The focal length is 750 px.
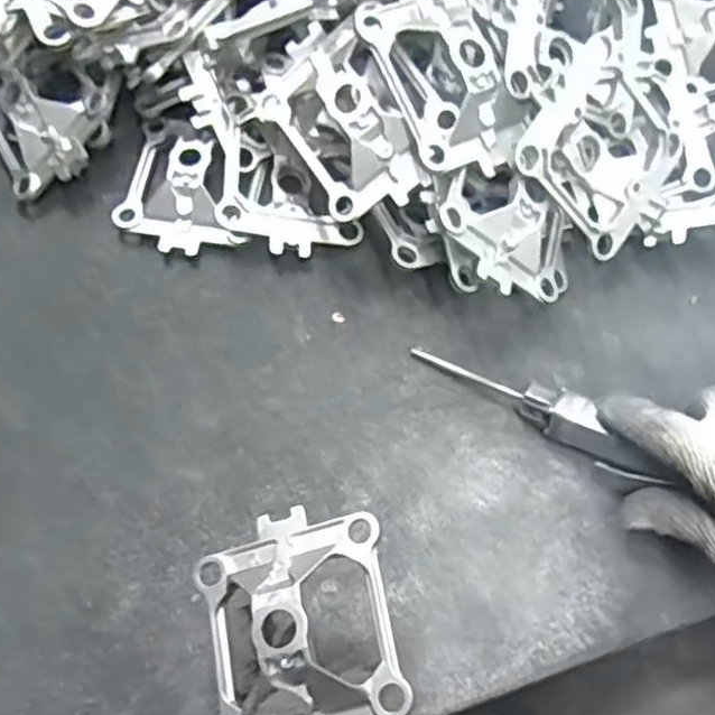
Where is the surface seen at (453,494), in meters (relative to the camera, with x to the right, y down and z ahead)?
(0.061, 0.088, 0.465)

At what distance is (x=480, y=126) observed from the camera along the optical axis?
47.5 centimetres

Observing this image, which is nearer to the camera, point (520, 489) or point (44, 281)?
point (520, 489)

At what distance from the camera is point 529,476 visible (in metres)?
0.466

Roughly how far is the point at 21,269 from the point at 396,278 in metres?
0.257

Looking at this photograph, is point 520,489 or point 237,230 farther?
point 237,230

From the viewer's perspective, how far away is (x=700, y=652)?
43.8 centimetres

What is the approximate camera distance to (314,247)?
551mm

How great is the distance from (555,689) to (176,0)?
1.688 feet

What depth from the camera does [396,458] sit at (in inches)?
18.88

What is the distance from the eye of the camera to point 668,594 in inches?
16.39

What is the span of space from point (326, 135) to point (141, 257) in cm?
15.5

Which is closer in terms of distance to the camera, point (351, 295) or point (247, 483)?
point (247, 483)

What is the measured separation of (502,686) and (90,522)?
27.2 cm

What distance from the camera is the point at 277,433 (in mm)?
495

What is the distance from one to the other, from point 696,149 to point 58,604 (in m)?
0.510

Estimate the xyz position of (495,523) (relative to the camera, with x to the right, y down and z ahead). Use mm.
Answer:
(87, 104, 452)

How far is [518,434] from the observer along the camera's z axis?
18.84 inches

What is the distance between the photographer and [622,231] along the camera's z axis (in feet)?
1.649

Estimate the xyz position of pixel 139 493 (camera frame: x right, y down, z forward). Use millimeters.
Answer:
(-136, 88, 482)

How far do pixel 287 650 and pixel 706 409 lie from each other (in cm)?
25.8
